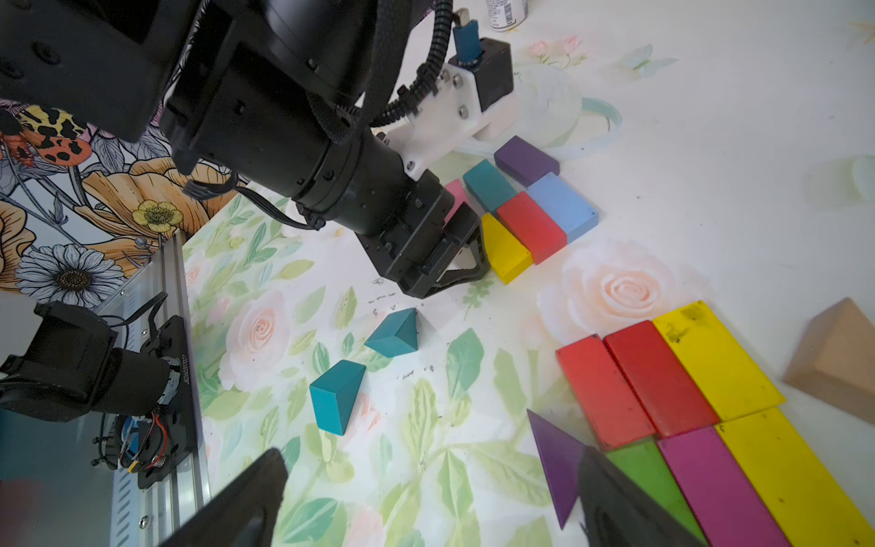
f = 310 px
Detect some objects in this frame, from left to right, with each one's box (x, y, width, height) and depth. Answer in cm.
1. teal block: [310, 360, 55, 76]; 24.8 cm
2. teal block: [365, 308, 53, 49]; 24.8 cm
3. light blue block: [463, 160, 54, 55]; 30.1 cm
4. yellow block: [482, 213, 51, 71]; 25.4 cm
5. purple block: [494, 136, 66, 51]; 28.8 cm
6. red block: [497, 192, 70, 72]; 25.2 cm
7. light blue block: [525, 173, 74, 71]; 24.9 cm
8. purple triangular block: [528, 410, 57, 119]; 17.1 cm
9. red block: [556, 335, 99, 115]; 18.1 cm
10. red block: [604, 321, 116, 117]; 17.2 cm
11. green block: [605, 441, 103, 104]; 16.6 cm
12. yellow block: [653, 301, 132, 120]; 16.5 cm
13. purple block: [658, 427, 132, 120]; 14.8 cm

